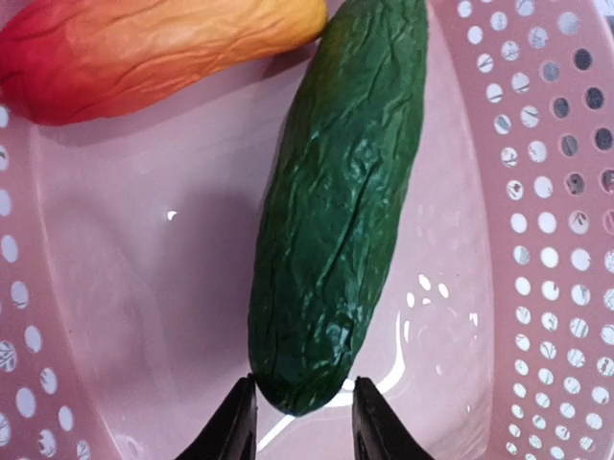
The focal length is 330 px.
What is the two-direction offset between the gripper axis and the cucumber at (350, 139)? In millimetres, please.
11mm right / 72mm up
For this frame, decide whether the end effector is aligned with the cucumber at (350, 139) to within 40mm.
nope
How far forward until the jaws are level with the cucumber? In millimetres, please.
about 19mm
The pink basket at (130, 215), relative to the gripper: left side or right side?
left
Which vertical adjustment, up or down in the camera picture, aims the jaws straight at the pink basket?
up
